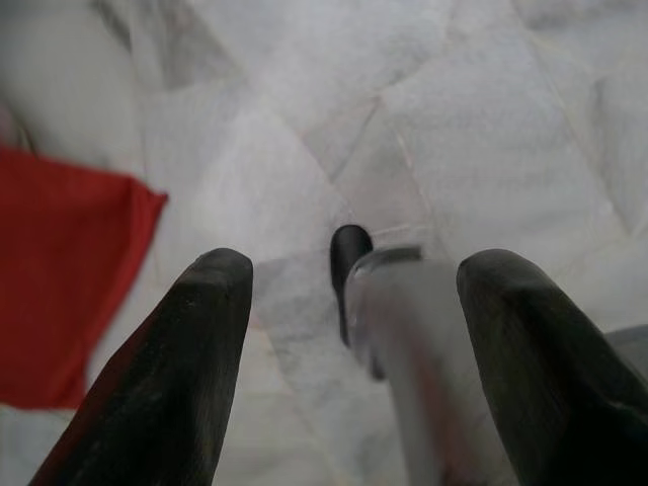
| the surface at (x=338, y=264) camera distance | 24 in |
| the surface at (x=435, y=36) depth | 24 in |
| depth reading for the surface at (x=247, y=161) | 25 in |
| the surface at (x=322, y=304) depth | 25 in |
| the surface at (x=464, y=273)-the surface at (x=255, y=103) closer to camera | the surface at (x=464, y=273) |
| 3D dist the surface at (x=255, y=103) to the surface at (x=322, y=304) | 13 in |
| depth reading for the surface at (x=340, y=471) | 26 in |
